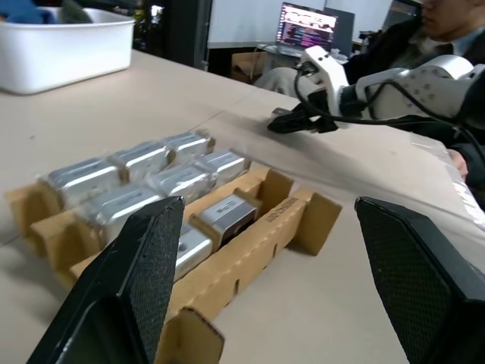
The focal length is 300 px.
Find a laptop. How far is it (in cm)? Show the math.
Pixel: (305, 26)
Edge pixels: (278, 27), (333, 39)
Apparent size = √((333 − 278)² + (39 − 27)²) = 56 px
True size ≈ 28.1 cm
Depth = focal length × true size / apparent size = 300 × 28.1 / 56 = 150.5 cm
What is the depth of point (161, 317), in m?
0.076
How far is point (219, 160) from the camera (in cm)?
25.3
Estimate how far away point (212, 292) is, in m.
0.164
